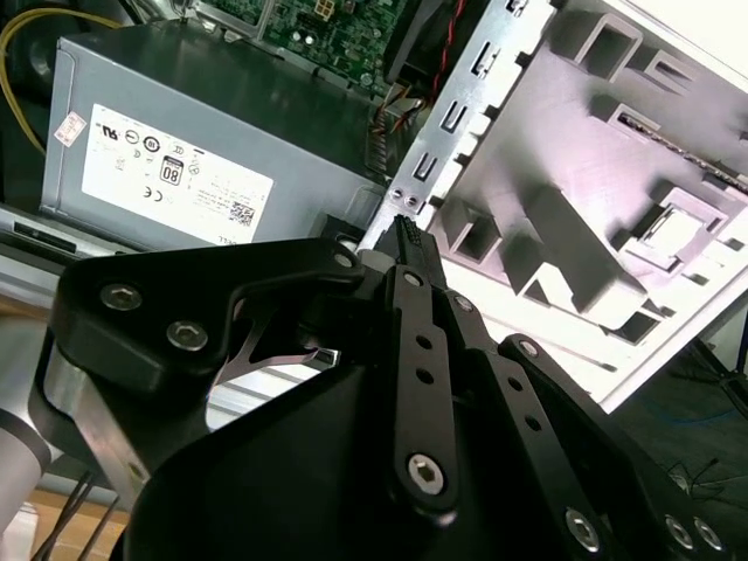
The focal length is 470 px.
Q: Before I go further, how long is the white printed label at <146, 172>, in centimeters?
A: 7.7 centimeters
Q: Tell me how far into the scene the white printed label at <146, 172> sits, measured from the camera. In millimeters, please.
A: 202 millimeters
